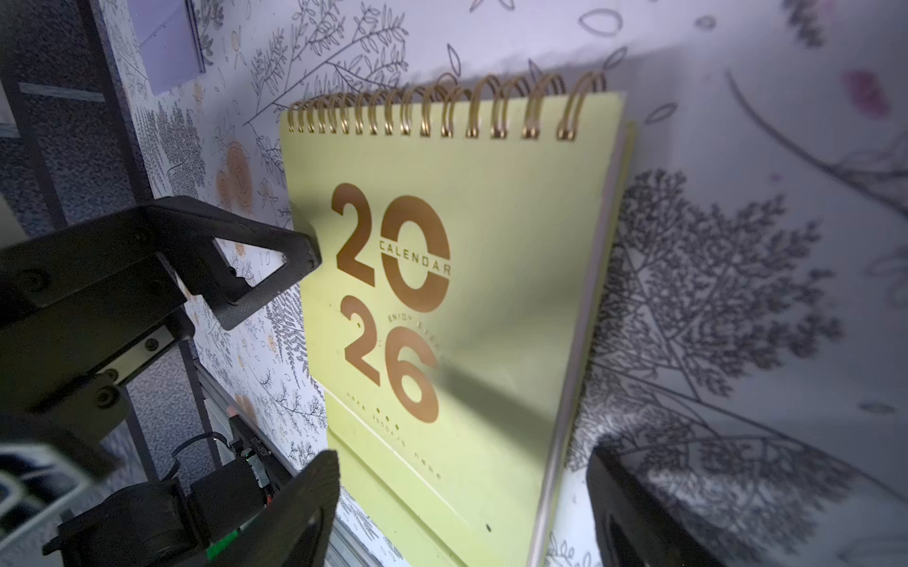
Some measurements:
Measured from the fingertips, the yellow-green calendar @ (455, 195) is 0.075 m away.
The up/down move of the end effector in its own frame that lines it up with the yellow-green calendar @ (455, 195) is 0.069 m up.
